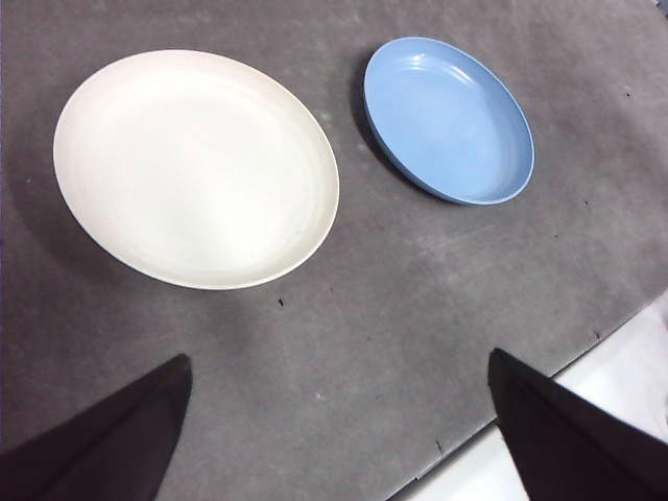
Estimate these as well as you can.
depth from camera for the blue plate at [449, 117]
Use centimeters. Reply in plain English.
The camera is 50.7 centimetres from the blue plate at [449, 117].
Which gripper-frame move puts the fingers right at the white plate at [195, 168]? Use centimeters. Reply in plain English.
Go 11.3 centimetres to the left, 0.3 centimetres up and 25.9 centimetres forward.
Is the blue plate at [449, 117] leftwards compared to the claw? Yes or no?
No.
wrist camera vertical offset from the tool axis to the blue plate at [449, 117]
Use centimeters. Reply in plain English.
Approximately 2.7 centimetres up.
